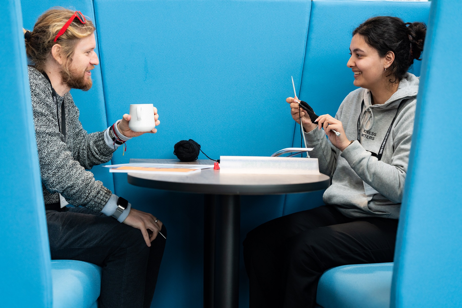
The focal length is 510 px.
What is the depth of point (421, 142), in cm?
114.4
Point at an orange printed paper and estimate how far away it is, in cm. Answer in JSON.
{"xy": [154, 169], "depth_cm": 146.1}
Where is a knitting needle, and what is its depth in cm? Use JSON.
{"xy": [299, 113], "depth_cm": 191.9}
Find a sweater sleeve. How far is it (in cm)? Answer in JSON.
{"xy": [63, 158], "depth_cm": 151.1}
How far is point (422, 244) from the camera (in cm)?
116.2
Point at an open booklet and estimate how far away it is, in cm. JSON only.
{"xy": [158, 168], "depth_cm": 148.1}
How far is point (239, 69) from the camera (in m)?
2.146
